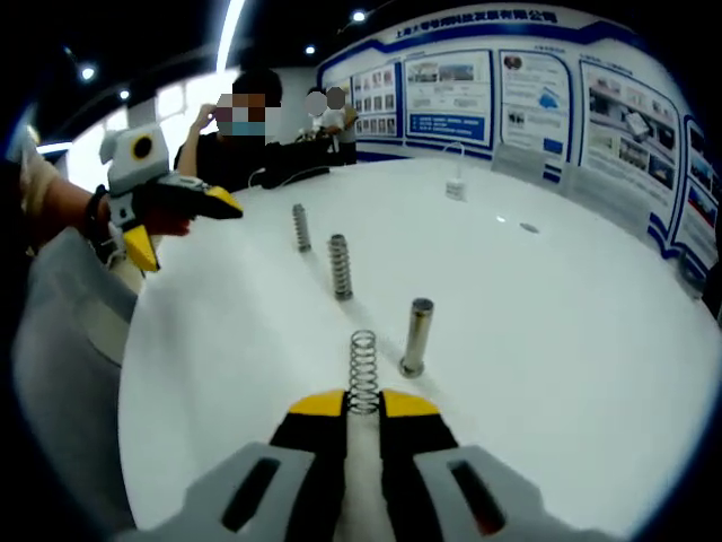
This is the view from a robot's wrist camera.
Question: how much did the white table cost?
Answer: can't tell from the photo

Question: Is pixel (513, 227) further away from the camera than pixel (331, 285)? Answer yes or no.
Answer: yes

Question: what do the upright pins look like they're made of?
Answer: shiny metal, probably steel

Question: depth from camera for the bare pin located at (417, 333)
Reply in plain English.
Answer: It's about 12.1 cm away.

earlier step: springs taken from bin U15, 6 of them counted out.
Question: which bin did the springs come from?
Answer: they came from bin U15.

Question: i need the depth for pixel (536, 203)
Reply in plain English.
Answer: 47.9 cm, roughly.

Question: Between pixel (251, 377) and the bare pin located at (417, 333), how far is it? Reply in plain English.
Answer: Best guess: 11.6 cm.

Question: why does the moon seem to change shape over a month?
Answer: as it orbits earth, we see different amounts of its sunlit side.

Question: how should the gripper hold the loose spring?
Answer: pinch it gently and keep it upright so the coils don't bend or slip out.

